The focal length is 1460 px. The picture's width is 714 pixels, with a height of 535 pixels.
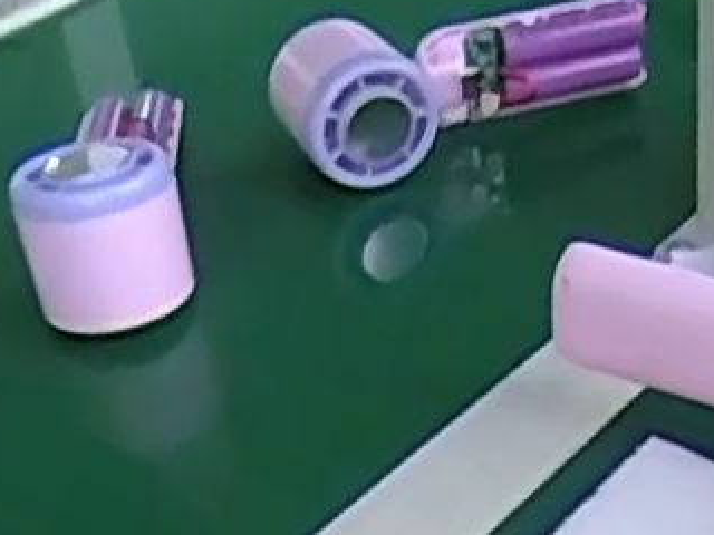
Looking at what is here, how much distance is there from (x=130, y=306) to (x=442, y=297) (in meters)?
0.162

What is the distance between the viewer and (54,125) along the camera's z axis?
798 mm

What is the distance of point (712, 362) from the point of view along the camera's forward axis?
41.7cm

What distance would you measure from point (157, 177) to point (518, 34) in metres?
0.173

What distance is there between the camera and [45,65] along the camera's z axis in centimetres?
78.2

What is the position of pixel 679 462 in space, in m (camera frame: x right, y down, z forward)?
(0.093, 0.056, 0.415)

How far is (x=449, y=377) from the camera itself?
653 mm

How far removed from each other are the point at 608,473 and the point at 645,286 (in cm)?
5.6

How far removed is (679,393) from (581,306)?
40 mm

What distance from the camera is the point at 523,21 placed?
60.3cm

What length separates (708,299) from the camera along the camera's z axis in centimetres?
41.1

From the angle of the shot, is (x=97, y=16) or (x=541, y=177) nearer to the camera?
(x=541, y=177)

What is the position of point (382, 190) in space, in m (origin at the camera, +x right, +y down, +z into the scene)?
(0.010, -0.031, 0.590)

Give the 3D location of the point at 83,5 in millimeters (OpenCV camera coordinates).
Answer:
(-144, -139, 789)

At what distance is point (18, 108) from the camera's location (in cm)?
77.8

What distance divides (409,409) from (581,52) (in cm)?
17.8

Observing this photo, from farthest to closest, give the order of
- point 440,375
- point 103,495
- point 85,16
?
point 85,16 > point 440,375 > point 103,495

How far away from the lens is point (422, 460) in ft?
1.497

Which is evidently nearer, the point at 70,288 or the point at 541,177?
the point at 70,288

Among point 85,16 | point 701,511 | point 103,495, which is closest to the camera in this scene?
point 701,511

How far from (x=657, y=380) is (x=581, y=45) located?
0.705 feet

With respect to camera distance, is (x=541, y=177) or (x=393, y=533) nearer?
(x=393, y=533)

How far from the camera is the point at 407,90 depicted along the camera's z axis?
578 millimetres
